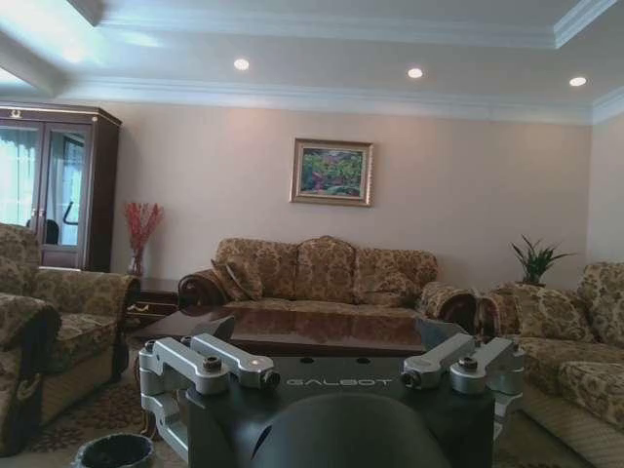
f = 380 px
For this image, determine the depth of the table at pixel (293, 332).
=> 182.5 cm
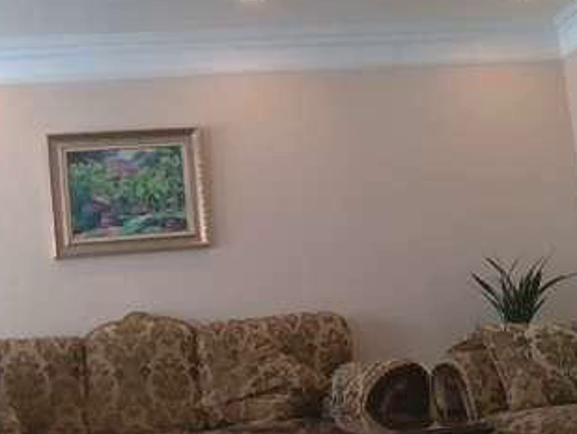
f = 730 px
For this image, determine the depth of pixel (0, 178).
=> 351.2 cm
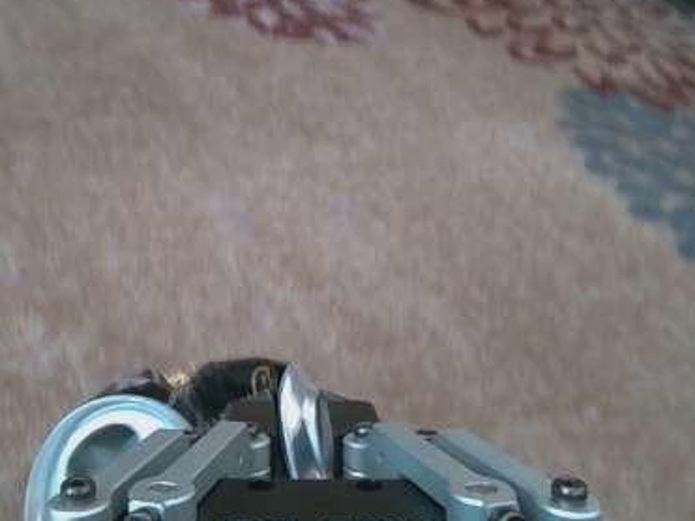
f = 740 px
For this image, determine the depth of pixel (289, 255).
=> 35.9 cm
